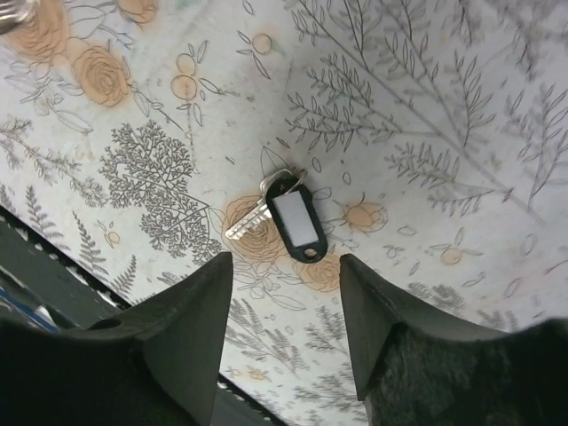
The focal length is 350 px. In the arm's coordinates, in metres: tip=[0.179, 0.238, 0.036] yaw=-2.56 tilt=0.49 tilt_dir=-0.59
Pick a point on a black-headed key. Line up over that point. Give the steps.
Black-headed key: at (297, 222)
Going straight down, the gripper lands at: (297, 230)
Offset right in the picture ≈ -0.001 m
Offset up in the picture ≈ 0.004 m
Picture right, in the arm's axes = (cos(yaw), sin(yaw)) = (cos(-2.56), sin(-2.56)) = (-0.836, -0.549)
Picture up, in the arm's axes = (-sin(yaw), cos(yaw)) = (0.549, -0.836)
Move = offset right × picture right + offset up × picture up = -0.001 × (-0.836, -0.549) + 0.004 × (0.549, -0.836) = (0.003, -0.003) m
Goal = tip + move = (0.179, 0.238) + (0.003, -0.003) = (0.182, 0.235) m
Distance to move = √(0.003² + (-0.003)²) = 0.004 m
Lined up before the move (within 0.02 m)? 0.004 < 0.02, so yes
